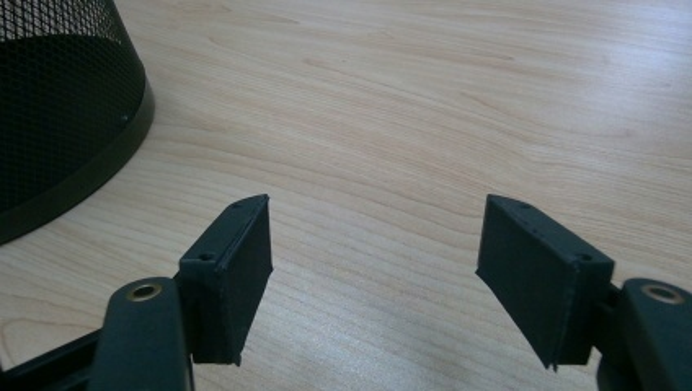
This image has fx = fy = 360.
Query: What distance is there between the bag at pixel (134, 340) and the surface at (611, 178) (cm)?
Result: No bag in view
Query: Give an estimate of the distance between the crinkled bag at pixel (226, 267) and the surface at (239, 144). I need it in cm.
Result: Not in this picture
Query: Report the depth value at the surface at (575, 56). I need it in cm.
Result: 26.0
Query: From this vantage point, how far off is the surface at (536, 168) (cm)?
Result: 19.0
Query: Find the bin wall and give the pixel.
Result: (56, 98)
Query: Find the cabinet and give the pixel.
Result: No cabinet visible
